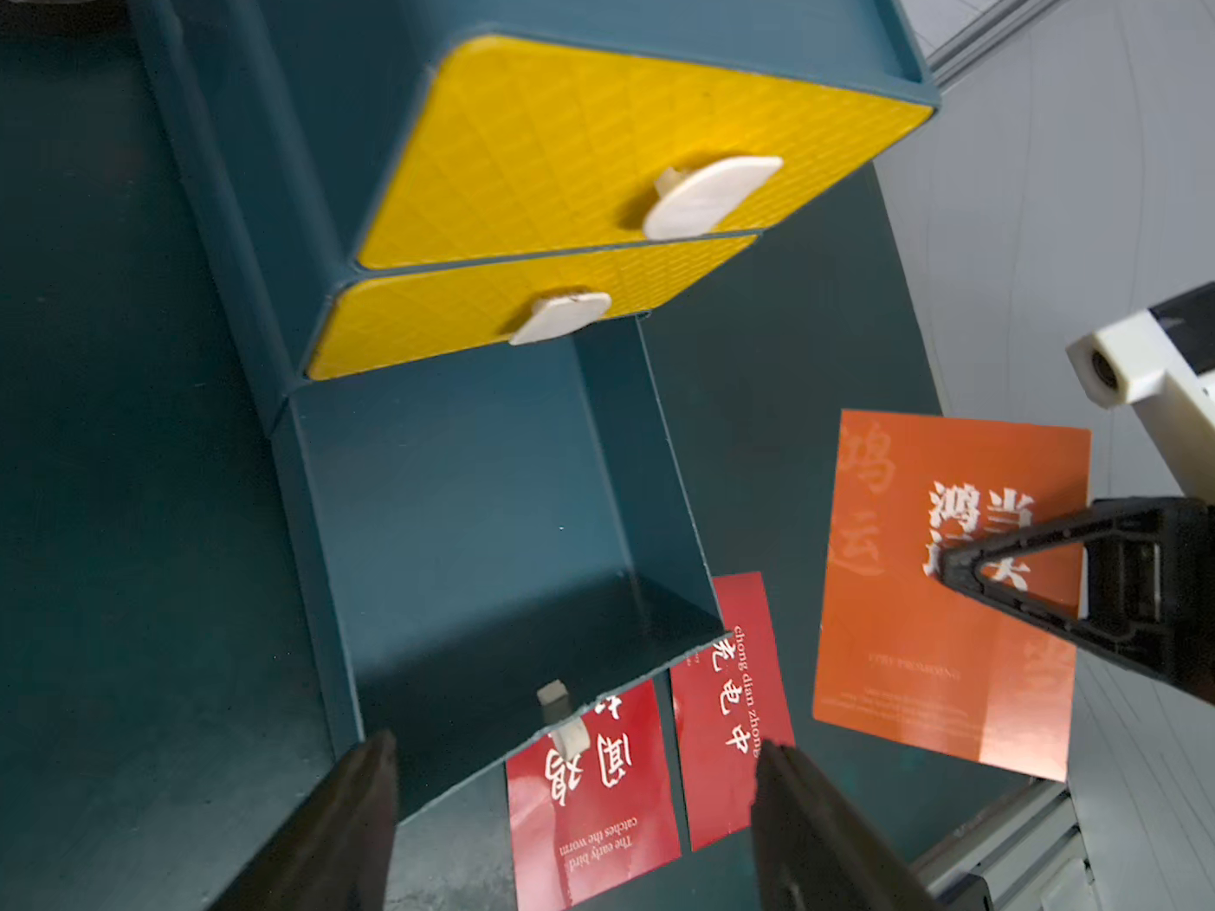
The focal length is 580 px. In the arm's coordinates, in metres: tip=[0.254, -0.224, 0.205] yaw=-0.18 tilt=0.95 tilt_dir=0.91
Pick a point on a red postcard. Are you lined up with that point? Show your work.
Red postcard: at (727, 681)
Spot straight below the gripper: (343, 716)
Gap right in the image ≈ 0.234 m
Gap up in the image ≈ 0.008 m
Image right, in the arm's axes = (cos(yaw), sin(yaw)) = (cos(-0.18), sin(-0.18)) = (0.984, -0.179)
Image up, in the arm's axes = (-sin(yaw), cos(yaw)) = (0.179, 0.984)
Move = gap right · image right + gap up · image up = 0.234 · (0.984, -0.179) + 0.008 · (0.179, 0.984) = (0.232, -0.034) m
Goal = tip + move = (0.254, -0.224) + (0.232, -0.034) = (0.486, -0.258) m
Distance to move = √(0.232² + (-0.034)²) = 0.234 m
Lined up (within 0.02 m)? 0.234 ≥ 0.02, so no
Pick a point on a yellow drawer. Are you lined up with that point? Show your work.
Yellow drawer: at (548, 132)
Spot straight below the gripper: (343, 716)
Gap right in the image ≈ -0.011 m, ignoring height (the point only appears right of the landing spot because of the viewpoint)
Gap up in the image ≈ 0.113 m
Image right, in the arm's axes = (cos(yaw), sin(yaw)) = (cos(-0.18), sin(-0.18)) = (0.984, -0.179)
Image up, in the arm's axes = (-sin(yaw), cos(yaw)) = (0.179, 0.984)
Move = gap right · image right + gap up · image up = -0.011 · (0.984, -0.179) + 0.113 · (0.179, 0.984) = (0.009, 0.113) m
Goal = tip + move = (0.254, -0.224) + (0.009, 0.113) = (0.263, -0.111) m
Distance to move = √(0.009² + 0.113²) = 0.113 m
Lined up (within 0.02 m)? 0.113 ≥ 0.02, so no
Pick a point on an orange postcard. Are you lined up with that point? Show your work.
Orange postcard: at (946, 677)
Spot straight below the gripper: (343, 716)
Gap right in the image ≈ 0.229 m
Gap up in the image ≈ 0.011 m
Image right, in the arm's axes = (cos(yaw), sin(yaw)) = (cos(-0.18), sin(-0.18)) = (0.984, -0.179)
Image up, in the arm's axes = (-sin(yaw), cos(yaw)) = (0.179, 0.984)
Move = gap right · image right + gap up · image up = 0.229 · (0.984, -0.179) + 0.011 · (0.179, 0.984) = (0.227, -0.030) m
Goal = tip + move = (0.254, -0.224) + (0.227, -0.030) = (0.481, -0.254) m
Distance to move = √(0.227² + (-0.030)²) = 0.229 m
Lined up (within 0.02 m)? 0.229 ≥ 0.02, so no
